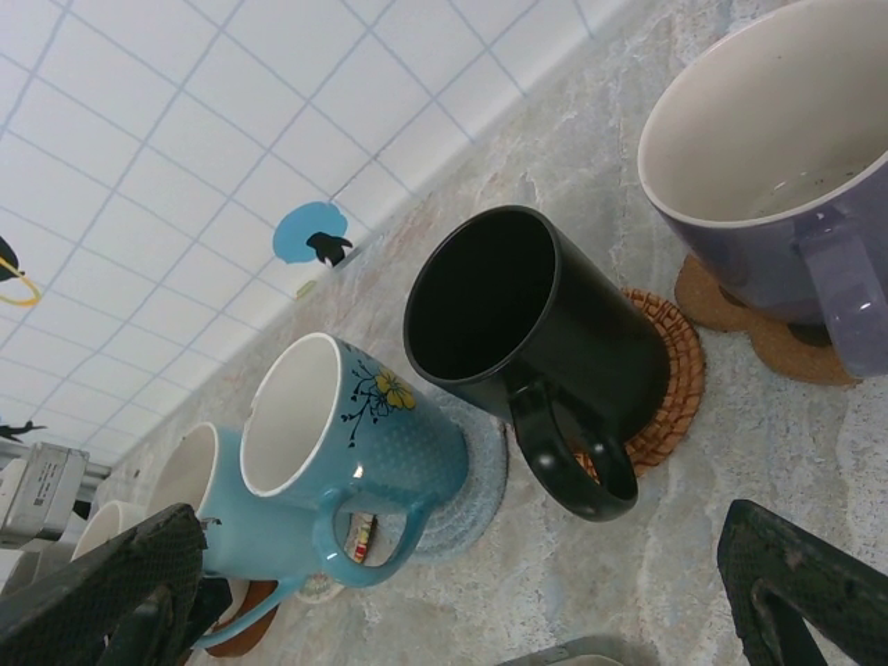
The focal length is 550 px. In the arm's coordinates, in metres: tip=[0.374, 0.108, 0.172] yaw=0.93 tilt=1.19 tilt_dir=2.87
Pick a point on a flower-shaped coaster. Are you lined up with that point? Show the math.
Flower-shaped coaster: pixel (799, 353)
Where the gripper would land, going straight down: (760, 616)
Offset right in the image ≈ 0.044 m
Offset up in the image ≈ 0.090 m
Image right, in the arm's axes = (cos(yaw), sin(yaw)) = (cos(0.93), sin(0.93)) = (0.598, 0.802)
Image up, in the arm's axes = (-sin(yaw), cos(yaw)) = (-0.802, 0.598)
Move = offset right · image right + offset up · image up = 0.044 · (0.598, 0.802) + 0.090 · (-0.802, 0.598) = (-0.046, 0.089) m
New position = tip + move = (0.374, 0.108) + (-0.046, 0.089) = (0.328, 0.197) m
Distance to move = √((-0.046)² + 0.089²) = 0.100 m
Lined up (within 0.02 m)? 0.100 ≥ 0.02, so no
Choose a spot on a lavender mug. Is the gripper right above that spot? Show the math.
Lavender mug: pixel (763, 149)
Where the gripper would land, going straight down: (760, 616)
Offset right in the image ≈ 0.064 m
Offset up in the image ≈ 0.163 m
Image right, in the arm's axes = (cos(yaw), sin(yaw)) = (cos(0.93), sin(0.93)) = (0.598, 0.802)
Image up, in the arm's axes = (-sin(yaw), cos(yaw)) = (-0.802, 0.598)
Move = offset right · image right + offset up · image up = 0.064 · (0.598, 0.802) + 0.163 · (-0.802, 0.598) = (-0.092, 0.149) m
New position = tip + move = (0.374, 0.108) + (-0.092, 0.149) = (0.282, 0.257) m
Distance to move = √((-0.092)² + 0.149²) = 0.175 m
Lined up (within 0.02 m)? 0.175 ≥ 0.02, so no
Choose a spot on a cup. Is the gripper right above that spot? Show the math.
Cup: pixel (343, 437)
Where the gripper would land, going straight down: (760, 616)
Offset right in the image ≈ -0.118 m
Offset up in the image ≈ 0.069 m
Image right, in the arm's axes = (cos(yaw), sin(yaw)) = (cos(0.93), sin(0.93)) = (0.598, 0.802)
Image up, in the arm's axes = (-sin(yaw), cos(yaw)) = (-0.802, 0.598)
Move = offset right · image right + offset up · image up = -0.118 · (0.598, 0.802) + 0.069 · (-0.802, 0.598) = (-0.126, -0.053) m
New position = tip + move = (0.374, 0.108) + (-0.126, -0.053) = (0.248, 0.055) m
Distance to move = √((-0.126)² + (-0.053)²) = 0.137 m
Lined up (within 0.02 m)? 0.137 ≥ 0.02, so no
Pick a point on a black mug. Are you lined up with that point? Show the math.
Black mug: pixel (516, 325)
Where the gripper would land, going straight down: (760, 616)
Offset right in the image ≈ -0.062 m
Offset up in the image ≈ 0.132 m
Image right, in the arm's axes = (cos(yaw), sin(yaw)) = (cos(0.93), sin(0.93)) = (0.598, 0.802)
Image up, in the arm's axes = (-sin(yaw), cos(yaw)) = (-0.802, 0.598)
Move = offset right · image right + offset up · image up = -0.062 · (0.598, 0.802) + 0.132 · (-0.802, 0.598) = (-0.143, 0.029) m
New position = tip + move = (0.374, 0.108) + (-0.143, 0.029) = (0.231, 0.137) m
Distance to move = √((-0.143)² + 0.029²) = 0.146 m
Lined up (within 0.02 m)? 0.146 ≥ 0.02, so no
